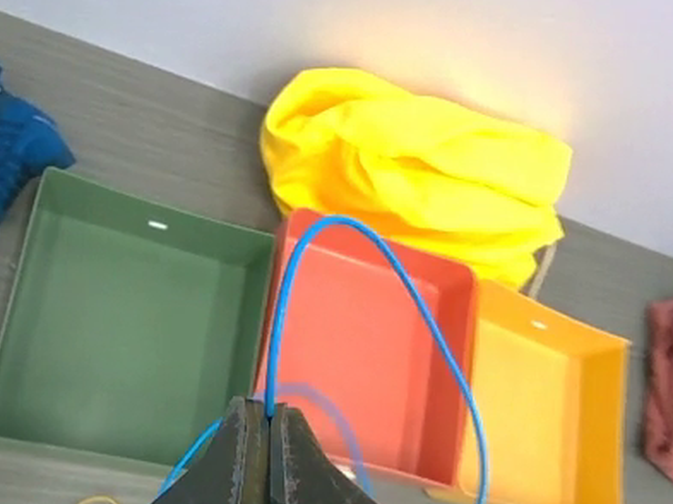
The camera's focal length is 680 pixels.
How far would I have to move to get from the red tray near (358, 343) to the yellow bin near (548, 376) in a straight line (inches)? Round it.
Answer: ~9 in
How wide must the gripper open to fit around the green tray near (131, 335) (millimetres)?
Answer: ~191 mm
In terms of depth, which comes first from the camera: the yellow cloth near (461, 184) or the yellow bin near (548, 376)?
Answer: the yellow cloth
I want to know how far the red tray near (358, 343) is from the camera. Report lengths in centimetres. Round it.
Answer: ~61 cm
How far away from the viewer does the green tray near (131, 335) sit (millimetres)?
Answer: ~539 mm
